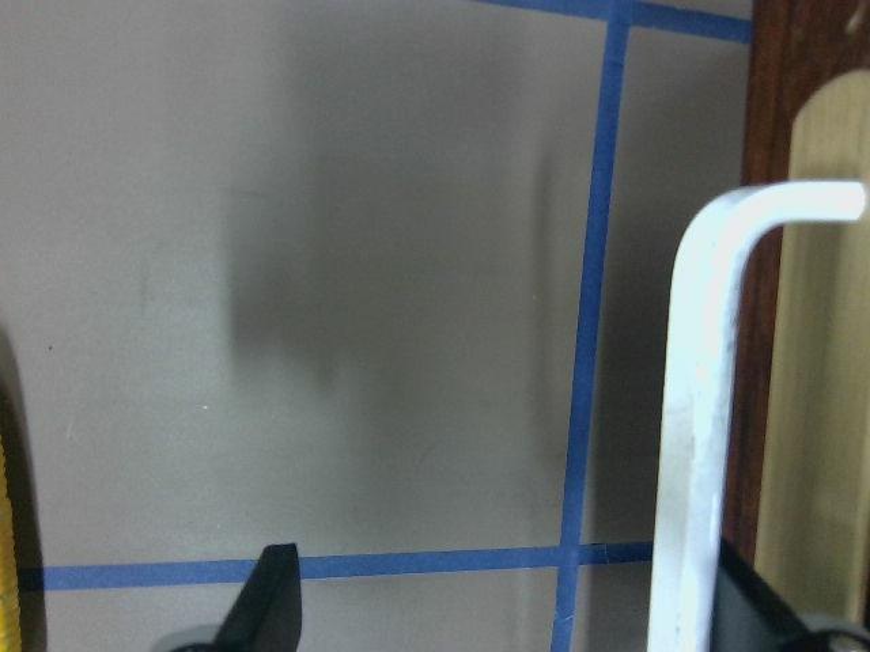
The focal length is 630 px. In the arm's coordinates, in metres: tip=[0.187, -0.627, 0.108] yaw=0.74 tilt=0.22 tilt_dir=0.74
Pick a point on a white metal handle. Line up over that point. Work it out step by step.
White metal handle: at (696, 409)
Where the gripper would land: (411, 434)
Gap right in the image ≈ 0.033 m
Gap up in the image ≈ 0.043 m
Image right, in the arm's axes = (cos(yaw), sin(yaw)) = (cos(0.74), sin(0.74)) = (0.738, 0.674)
Image up, in the arm's axes = (-sin(yaw), cos(yaw)) = (-0.674, 0.738)
Move = gap right × image right + gap up × image up = 0.033 × (0.738, 0.674) + 0.043 × (-0.674, 0.738) = (-0.005, 0.054) m
Goal = tip + move = (0.187, -0.627) + (-0.005, 0.054) = (0.182, -0.573) m
Length of the move = √((-0.005)² + 0.054²) = 0.054 m
Lined up already (within 0.02 m)? 0.054 ≥ 0.02, so no
